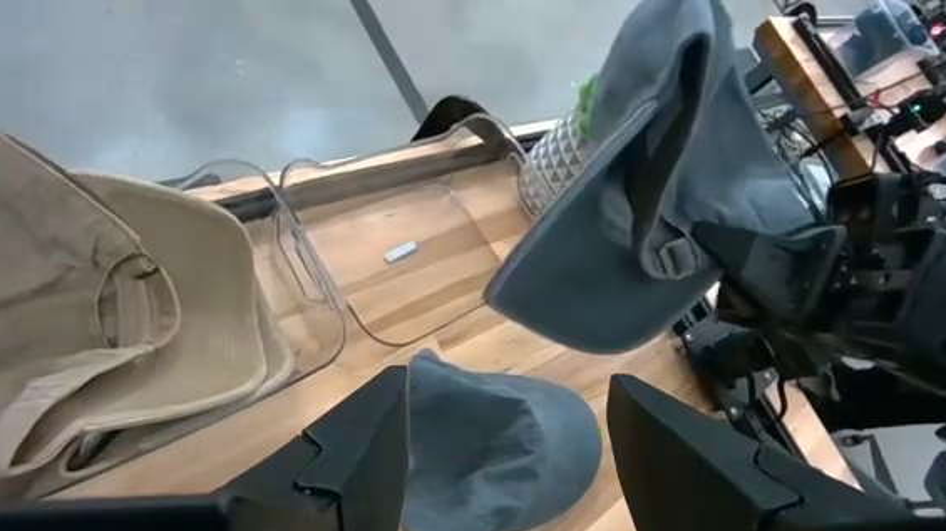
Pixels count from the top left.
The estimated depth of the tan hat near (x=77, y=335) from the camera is 14.1 in.
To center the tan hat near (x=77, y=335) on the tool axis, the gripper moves 11.0 in to the left and 3.3 in down.
